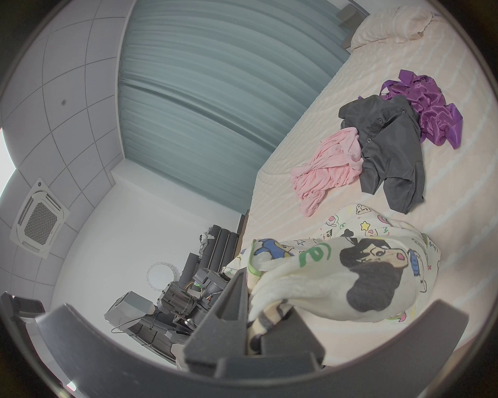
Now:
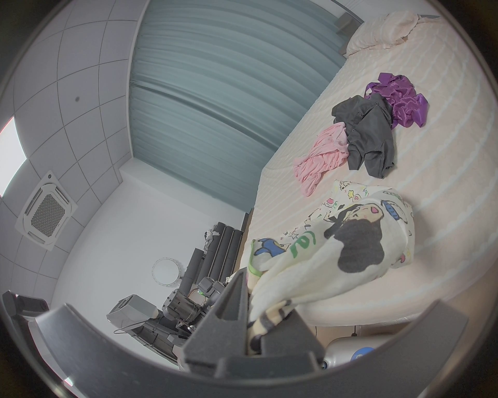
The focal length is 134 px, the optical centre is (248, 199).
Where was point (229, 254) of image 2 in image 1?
[225, 258]
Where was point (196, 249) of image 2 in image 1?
[191, 254]
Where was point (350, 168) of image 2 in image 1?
[363, 190]
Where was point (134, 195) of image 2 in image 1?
[127, 198]
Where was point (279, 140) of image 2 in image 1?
[276, 140]
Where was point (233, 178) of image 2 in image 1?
[228, 179]
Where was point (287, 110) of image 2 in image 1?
[285, 108]
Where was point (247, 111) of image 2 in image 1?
[241, 109]
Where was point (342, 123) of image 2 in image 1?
[354, 130]
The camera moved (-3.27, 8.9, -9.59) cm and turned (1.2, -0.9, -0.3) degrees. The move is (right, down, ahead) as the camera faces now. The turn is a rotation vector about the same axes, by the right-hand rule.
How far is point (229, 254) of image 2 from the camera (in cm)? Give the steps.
Same point in image 1: (225, 258)
Lens distortion: small
Corrected for the turn = (225, 258) rotated by (-1.2, 0.9, 0.3) degrees = (227, 261)
Shift in y = 261 − 254 = 7 px, too small to triangulate
Estimated depth ≈ 225.8 cm
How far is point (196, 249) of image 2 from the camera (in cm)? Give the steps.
Same point in image 1: (191, 254)
Lens distortion: too large to triangulate
Estimated depth ≈ 206.6 cm
